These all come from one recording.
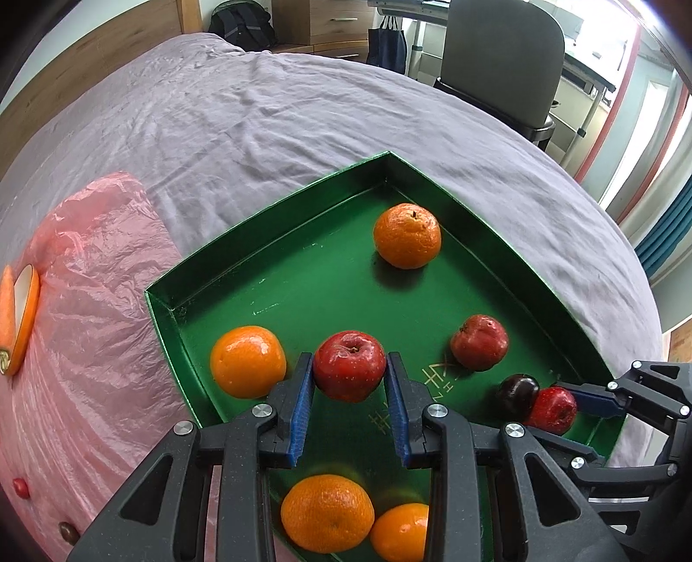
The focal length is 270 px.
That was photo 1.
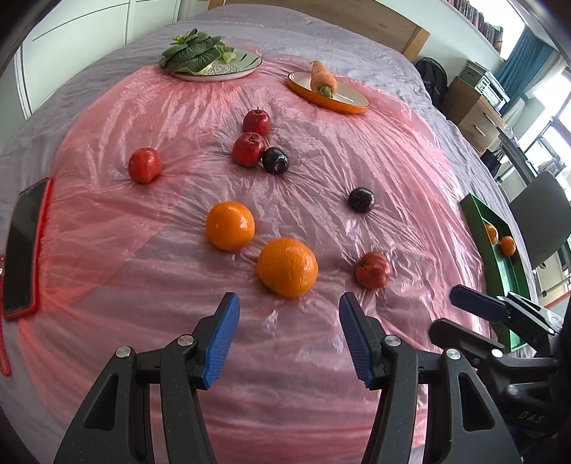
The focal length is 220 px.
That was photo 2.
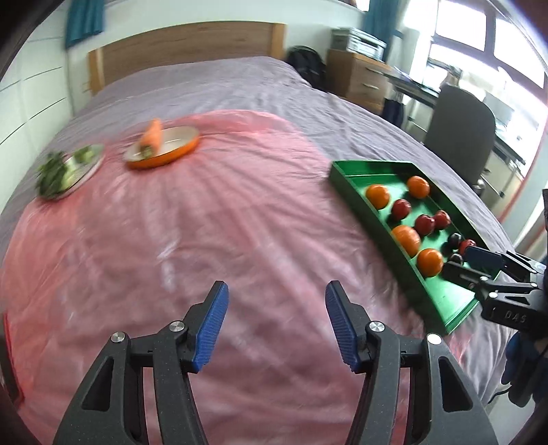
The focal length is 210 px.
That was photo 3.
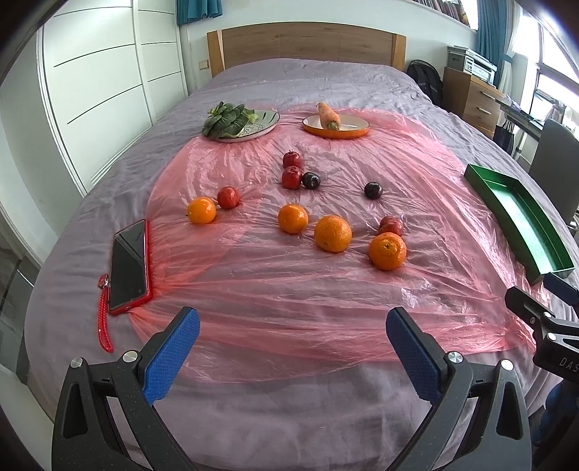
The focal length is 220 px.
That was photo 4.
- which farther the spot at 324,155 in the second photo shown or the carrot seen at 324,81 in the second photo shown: The carrot seen at 324,81 in the second photo shown
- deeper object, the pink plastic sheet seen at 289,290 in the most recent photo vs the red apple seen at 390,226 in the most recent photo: The red apple
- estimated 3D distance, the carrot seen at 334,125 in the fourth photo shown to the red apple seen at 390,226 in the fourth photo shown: 32 cm
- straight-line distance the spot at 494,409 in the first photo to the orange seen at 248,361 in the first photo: 15 cm
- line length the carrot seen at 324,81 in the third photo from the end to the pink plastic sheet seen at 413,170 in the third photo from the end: 22 cm
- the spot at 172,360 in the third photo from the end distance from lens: 6 cm
